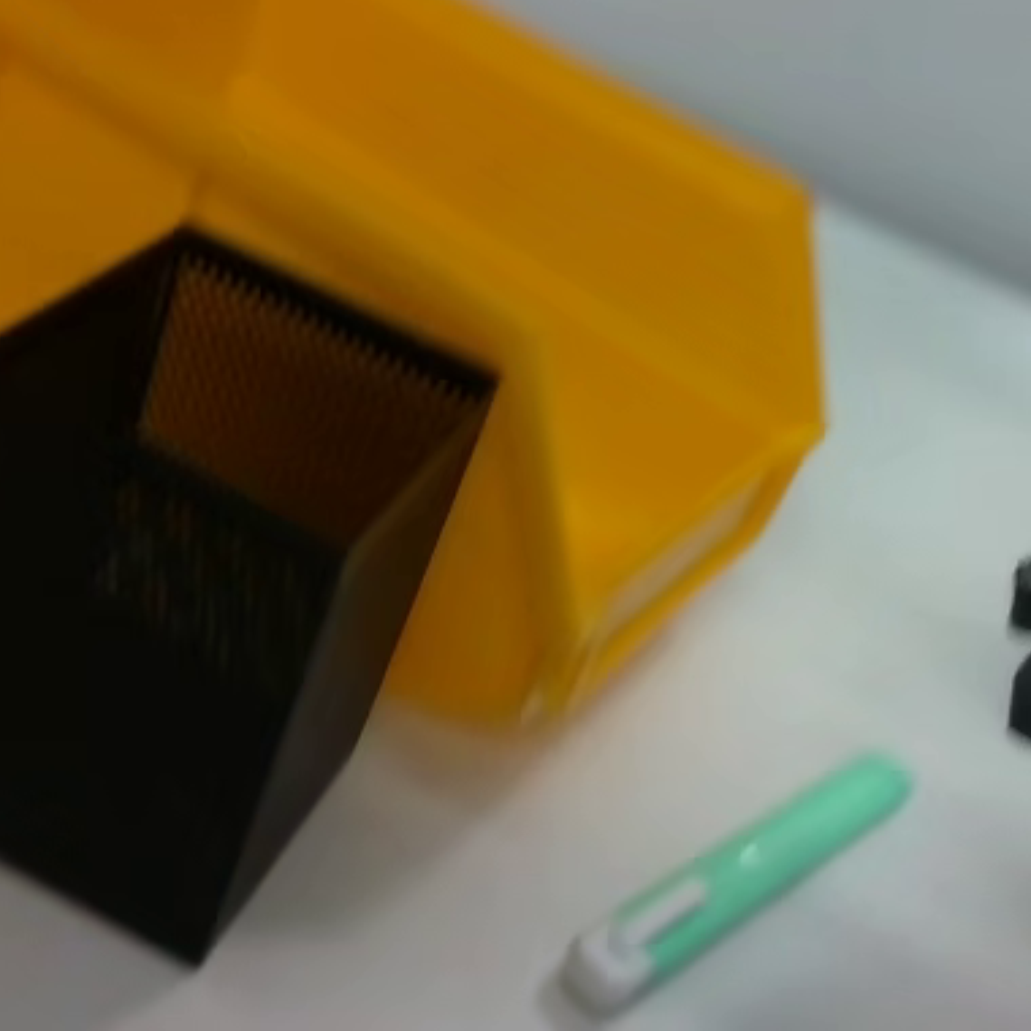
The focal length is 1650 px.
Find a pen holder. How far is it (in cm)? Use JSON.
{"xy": [174, 584], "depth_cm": 27.5}
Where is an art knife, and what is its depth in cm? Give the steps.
Location: (739, 877)
Endpoints: (711, 846), (758, 912)
Apparent size = √((758 - 711)² + (912 - 846)²) = 81 px
Actual size ≈ 1.7 cm
Distance from the camera = focal length × actual size / apparent size = 1650 × 1.7 / 81 = 34.6 cm
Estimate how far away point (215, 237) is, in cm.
33.0
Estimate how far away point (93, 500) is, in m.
0.272
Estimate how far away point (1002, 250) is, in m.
0.793
